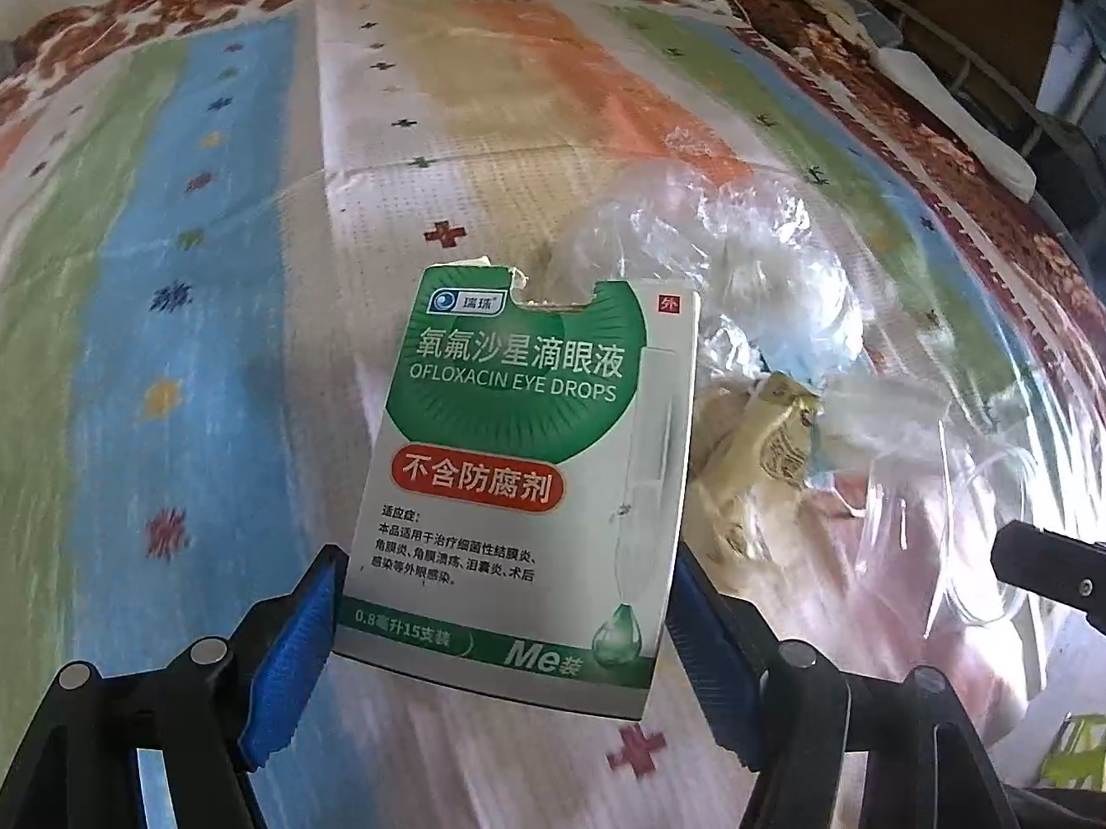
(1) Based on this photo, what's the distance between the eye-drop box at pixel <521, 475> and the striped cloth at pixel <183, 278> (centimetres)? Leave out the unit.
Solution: 21.6
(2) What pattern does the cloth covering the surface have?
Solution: Multicoloured stripes with small motifs
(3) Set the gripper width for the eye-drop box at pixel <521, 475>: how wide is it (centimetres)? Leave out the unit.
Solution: 6.6
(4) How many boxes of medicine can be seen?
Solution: One
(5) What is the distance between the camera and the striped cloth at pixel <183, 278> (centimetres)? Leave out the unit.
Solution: 21.2
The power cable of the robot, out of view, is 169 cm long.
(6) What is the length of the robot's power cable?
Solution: 169 cm
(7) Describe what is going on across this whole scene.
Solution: A black gripper with blue pads is positioned around a green and white box of ofloxacin eye drops. The box is above a colourful striped cloth, with crumpled clear plastic and a small gold wrapper lying behind it to the right.
